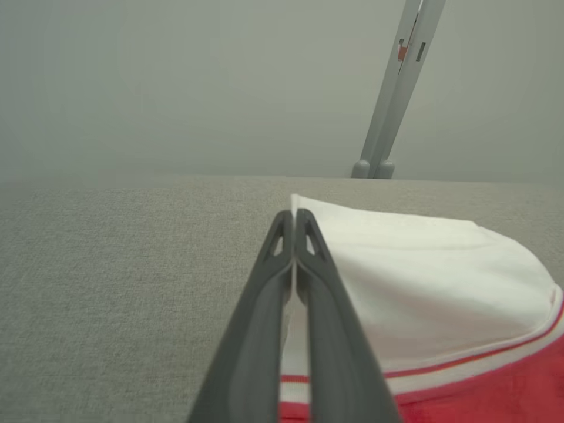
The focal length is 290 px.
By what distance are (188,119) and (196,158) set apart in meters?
0.09

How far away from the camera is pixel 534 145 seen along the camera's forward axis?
67.7 centimetres

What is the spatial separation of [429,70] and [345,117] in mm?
185

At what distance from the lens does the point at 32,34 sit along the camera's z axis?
0.45 meters

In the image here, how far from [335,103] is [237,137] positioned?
21.5 cm

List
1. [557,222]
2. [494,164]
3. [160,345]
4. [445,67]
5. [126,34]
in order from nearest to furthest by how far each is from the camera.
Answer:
1. [160,345]
2. [557,222]
3. [126,34]
4. [445,67]
5. [494,164]

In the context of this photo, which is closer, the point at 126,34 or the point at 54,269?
the point at 54,269

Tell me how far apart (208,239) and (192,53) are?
398 mm

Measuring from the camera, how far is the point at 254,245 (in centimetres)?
25.0

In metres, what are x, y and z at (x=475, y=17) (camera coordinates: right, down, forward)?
(0.357, -0.357, 0.495)

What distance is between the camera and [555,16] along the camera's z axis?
1.631 feet

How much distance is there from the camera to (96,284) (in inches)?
8.22

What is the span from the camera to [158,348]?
0.18 meters

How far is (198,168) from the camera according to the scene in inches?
24.90

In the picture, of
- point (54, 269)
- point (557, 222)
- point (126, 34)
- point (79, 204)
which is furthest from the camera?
point (126, 34)

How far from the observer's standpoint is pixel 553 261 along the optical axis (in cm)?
27.4

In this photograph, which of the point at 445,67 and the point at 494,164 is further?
the point at 494,164

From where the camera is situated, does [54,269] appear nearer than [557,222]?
Yes

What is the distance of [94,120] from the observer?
0.55 meters

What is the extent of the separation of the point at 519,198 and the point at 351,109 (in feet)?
1.11

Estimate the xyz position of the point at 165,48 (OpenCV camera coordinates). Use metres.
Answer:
(-0.201, -0.284, 0.483)

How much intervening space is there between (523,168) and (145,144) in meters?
0.92

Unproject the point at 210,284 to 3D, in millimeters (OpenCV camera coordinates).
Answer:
(-53, 54, 216)
